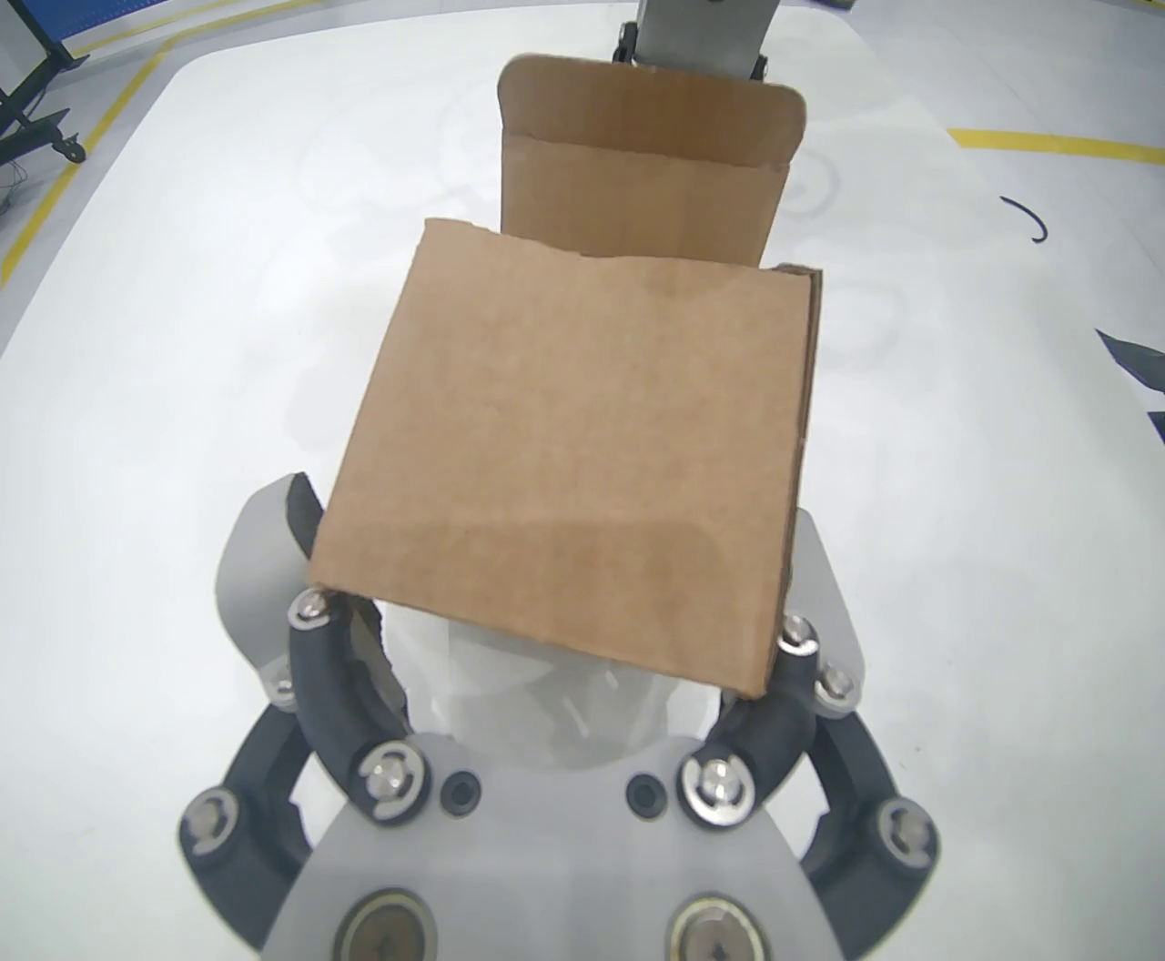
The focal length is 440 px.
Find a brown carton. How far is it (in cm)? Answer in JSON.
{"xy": [572, 459], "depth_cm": 8.2}
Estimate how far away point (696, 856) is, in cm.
5.1
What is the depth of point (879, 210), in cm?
23.5
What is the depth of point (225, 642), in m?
0.15
